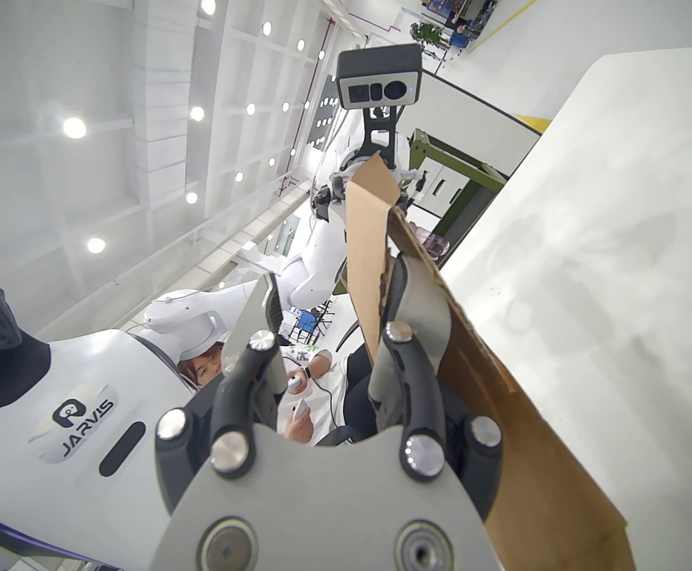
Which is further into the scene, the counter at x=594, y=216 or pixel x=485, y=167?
Farther: pixel x=485, y=167
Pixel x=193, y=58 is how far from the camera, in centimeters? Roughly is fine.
377 centimeters from the camera.
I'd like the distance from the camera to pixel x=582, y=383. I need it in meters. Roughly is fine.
The camera is 0.21 meters from pixel x=582, y=383.
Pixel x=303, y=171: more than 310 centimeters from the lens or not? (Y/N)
Y
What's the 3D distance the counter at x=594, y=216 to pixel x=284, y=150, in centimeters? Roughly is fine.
It's about 680 centimeters.
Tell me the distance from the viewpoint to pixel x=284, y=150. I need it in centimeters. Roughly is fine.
Somewhere near 623 centimeters.
